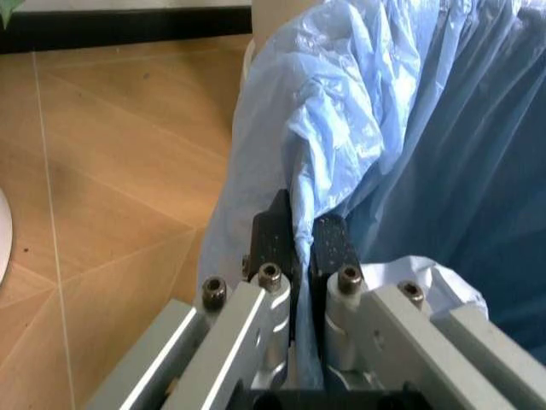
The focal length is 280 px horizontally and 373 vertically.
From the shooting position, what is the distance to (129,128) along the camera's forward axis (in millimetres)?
555

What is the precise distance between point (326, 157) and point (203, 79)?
639mm

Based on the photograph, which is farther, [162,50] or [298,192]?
[162,50]

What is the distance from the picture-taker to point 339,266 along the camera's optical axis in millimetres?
94

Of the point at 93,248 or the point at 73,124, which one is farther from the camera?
the point at 73,124

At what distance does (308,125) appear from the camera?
10.9 cm

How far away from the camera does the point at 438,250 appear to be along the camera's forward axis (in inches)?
9.63

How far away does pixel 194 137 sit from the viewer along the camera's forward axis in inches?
23.06

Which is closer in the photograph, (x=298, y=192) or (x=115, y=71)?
(x=298, y=192)

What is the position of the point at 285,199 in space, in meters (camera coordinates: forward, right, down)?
(0.118, 0.006, -0.002)

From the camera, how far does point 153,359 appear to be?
0.218 ft

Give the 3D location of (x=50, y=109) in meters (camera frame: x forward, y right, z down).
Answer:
(0.529, -0.427, -0.139)

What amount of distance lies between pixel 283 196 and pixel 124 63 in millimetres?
675

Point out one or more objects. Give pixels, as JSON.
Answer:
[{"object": "crinkly light-blue bag", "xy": [385, 127]}]

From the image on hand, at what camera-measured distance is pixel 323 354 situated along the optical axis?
0.098m

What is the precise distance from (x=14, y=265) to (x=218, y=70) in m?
0.518

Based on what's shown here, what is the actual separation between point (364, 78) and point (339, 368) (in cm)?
9.8

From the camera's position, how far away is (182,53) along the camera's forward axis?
0.715 metres
